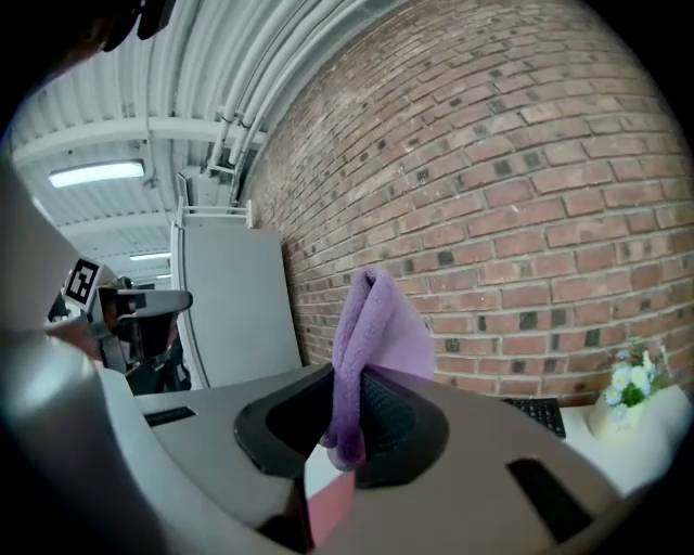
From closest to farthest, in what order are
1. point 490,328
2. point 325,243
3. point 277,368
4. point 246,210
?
1. point 490,328
2. point 325,243
3. point 277,368
4. point 246,210

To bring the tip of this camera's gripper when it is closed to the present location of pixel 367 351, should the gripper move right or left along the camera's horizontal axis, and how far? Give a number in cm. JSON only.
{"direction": "right", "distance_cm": 1.9}

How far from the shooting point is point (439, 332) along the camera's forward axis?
0.409 meters

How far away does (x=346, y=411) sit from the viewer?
92 millimetres

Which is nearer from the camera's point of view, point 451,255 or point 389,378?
point 389,378

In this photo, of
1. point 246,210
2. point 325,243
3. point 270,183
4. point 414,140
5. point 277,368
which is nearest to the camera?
point 414,140

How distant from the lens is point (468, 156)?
11.39 inches

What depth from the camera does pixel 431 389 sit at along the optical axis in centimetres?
6.8

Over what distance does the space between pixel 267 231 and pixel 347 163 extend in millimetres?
544

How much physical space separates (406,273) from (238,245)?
76.0 cm

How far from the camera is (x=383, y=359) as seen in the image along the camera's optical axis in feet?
0.348

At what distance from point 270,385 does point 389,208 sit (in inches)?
20.42

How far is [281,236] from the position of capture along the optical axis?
101.2 centimetres

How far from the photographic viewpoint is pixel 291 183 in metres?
0.870

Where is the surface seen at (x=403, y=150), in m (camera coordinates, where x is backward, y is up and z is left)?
(-0.402, 0.402, -0.174)

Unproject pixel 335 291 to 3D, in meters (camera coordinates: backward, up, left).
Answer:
(-0.695, -0.037, 0.048)

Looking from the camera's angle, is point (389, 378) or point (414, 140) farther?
point (414, 140)

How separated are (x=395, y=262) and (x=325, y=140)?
2.200 ft

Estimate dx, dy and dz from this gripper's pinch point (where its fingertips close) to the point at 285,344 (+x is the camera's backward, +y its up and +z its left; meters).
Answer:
(-0.718, -0.281, 0.323)

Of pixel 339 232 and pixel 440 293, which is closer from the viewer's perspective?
pixel 440 293

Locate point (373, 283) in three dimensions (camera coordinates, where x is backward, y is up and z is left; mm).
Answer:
(-112, -1, -19)

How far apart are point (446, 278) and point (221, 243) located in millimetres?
899

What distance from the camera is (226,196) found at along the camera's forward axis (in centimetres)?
169.4

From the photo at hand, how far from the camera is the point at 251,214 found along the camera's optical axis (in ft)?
4.086

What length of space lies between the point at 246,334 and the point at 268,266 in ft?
1.182

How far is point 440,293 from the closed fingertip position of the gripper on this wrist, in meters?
0.391

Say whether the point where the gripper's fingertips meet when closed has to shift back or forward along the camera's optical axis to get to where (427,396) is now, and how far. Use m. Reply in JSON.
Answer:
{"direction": "back", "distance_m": 0.045}
